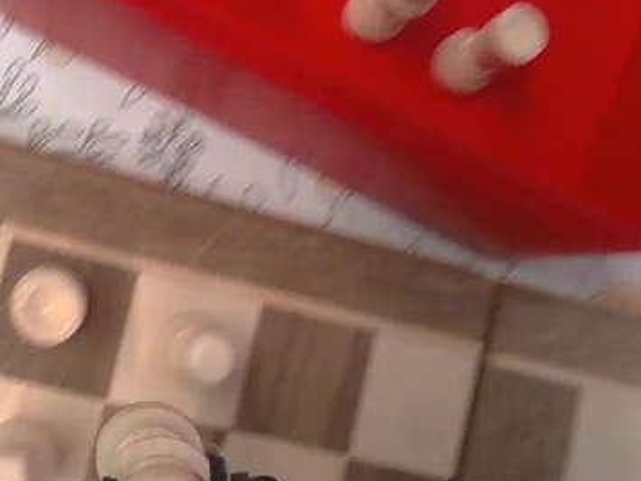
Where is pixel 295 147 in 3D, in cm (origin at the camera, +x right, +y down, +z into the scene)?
(-0.7, -2.4, 20.0)

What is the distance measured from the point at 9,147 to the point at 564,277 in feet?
0.532

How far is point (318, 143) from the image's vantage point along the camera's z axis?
19.0cm

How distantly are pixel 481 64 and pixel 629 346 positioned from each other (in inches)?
3.24

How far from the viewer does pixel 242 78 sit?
0.548ft

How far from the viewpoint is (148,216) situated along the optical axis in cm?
17.7

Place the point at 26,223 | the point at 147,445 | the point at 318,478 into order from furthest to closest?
the point at 318,478
the point at 26,223
the point at 147,445

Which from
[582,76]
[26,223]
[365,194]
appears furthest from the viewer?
[582,76]

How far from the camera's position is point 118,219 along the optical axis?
0.571 ft

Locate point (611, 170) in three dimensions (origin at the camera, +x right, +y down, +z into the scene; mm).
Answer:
(78, -19, 232)

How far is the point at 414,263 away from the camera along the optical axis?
0.199 metres

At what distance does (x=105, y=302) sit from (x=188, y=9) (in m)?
0.067

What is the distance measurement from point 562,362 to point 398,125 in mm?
83

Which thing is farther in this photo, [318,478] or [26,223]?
[318,478]

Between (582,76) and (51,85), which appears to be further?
(582,76)

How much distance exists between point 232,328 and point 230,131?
0.182 ft

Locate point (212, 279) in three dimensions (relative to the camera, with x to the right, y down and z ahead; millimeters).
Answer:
(-26, 9, 181)

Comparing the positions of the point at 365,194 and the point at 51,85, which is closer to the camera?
the point at 51,85

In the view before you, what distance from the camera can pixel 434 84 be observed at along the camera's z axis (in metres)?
0.228

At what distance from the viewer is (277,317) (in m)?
0.186

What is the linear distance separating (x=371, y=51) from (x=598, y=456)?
0.121 m

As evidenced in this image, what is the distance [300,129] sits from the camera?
185 mm

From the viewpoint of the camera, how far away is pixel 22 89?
0.628 feet
